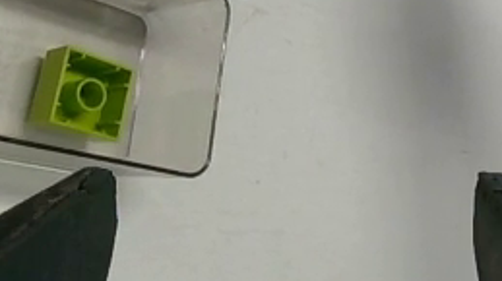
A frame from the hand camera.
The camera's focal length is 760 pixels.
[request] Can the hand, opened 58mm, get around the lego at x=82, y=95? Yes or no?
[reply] yes
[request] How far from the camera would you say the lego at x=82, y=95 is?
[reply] I'd estimate 31.7cm.
